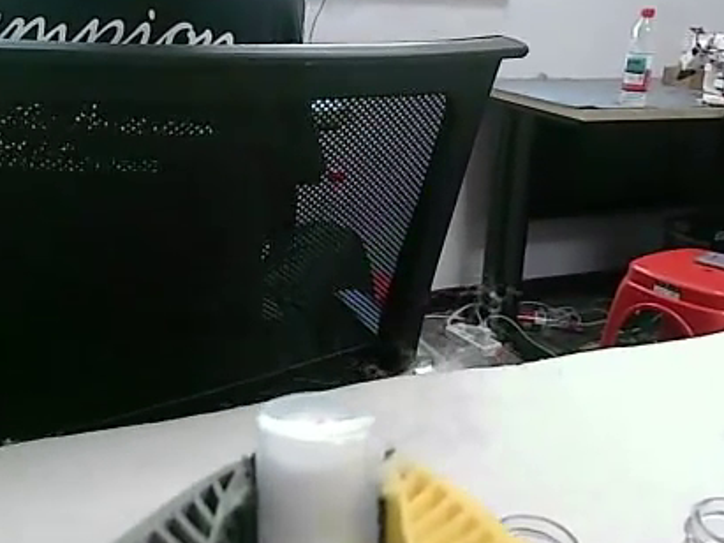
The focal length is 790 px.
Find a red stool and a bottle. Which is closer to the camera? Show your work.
Red stool: pixel (698, 298), depth ~ 157.4 cm
Bottle: pixel (640, 55), depth ~ 187.7 cm
Compare the depths: 157.4 < 187.7
Closer: red stool
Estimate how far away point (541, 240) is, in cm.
249.4
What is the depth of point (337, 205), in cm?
54.3
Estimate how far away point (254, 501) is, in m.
0.123
